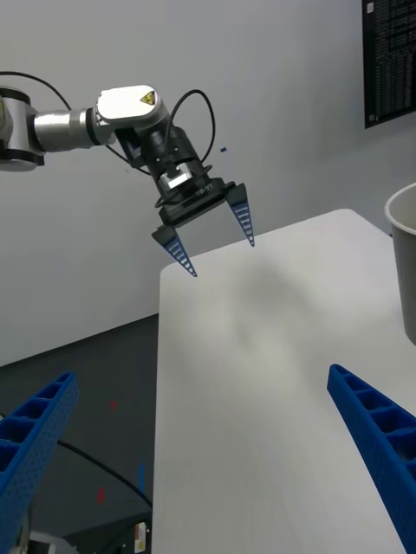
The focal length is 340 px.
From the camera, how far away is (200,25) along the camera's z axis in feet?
4.719

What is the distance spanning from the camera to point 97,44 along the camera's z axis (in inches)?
55.93

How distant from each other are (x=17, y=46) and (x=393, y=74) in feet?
4.962

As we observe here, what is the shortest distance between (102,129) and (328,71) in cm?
145.2

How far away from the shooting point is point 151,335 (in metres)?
2.009

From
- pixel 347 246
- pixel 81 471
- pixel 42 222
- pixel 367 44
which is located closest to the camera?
pixel 347 246

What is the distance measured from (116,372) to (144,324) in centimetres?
37.7

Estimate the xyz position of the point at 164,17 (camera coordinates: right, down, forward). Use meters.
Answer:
(-0.169, -1.099, 1.408)

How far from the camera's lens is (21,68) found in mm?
1420

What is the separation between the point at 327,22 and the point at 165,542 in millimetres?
1918

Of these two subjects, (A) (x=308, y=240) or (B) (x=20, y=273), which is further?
(B) (x=20, y=273)

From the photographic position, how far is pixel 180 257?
0.567 meters

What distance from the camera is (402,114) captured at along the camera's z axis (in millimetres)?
1399

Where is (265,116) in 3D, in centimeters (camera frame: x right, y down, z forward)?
(29.7, -80.1, 165.6)

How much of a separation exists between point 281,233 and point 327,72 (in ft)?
3.572

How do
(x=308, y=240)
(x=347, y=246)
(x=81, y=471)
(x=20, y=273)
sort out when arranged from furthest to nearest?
(x=20, y=273) > (x=81, y=471) > (x=308, y=240) > (x=347, y=246)

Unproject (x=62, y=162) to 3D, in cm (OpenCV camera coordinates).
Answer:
(-67.1, -55.7, 160.1)

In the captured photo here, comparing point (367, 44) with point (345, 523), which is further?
point (367, 44)

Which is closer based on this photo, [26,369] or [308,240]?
[308,240]

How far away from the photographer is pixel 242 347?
66.8 centimetres

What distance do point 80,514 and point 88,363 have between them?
824mm

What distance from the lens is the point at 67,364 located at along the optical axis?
2.001 m

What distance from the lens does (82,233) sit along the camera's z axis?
5.840 ft
